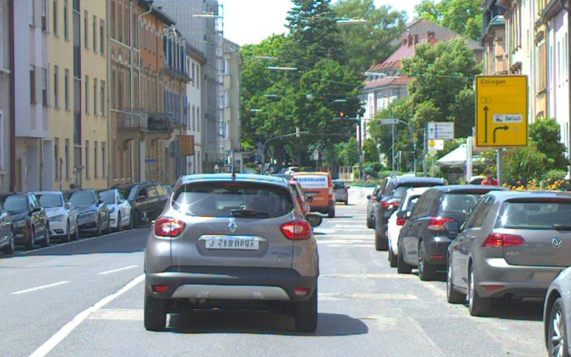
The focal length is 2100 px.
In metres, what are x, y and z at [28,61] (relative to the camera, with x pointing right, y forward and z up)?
(-8.64, 70.48, 3.91)

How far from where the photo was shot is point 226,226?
2010cm

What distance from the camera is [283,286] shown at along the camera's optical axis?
65.8 ft

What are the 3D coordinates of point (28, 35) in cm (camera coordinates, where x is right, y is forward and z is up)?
(-864, 7050, 479)

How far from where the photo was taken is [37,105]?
2798 inches

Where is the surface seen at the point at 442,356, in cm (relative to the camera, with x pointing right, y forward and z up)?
(132, 1764, -149)

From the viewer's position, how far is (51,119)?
235 ft

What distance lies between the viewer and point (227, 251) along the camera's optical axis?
2010cm

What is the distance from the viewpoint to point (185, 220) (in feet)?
66.7

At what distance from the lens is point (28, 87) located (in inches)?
2777

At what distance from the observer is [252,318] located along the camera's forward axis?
71.7 feet

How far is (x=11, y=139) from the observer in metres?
67.1
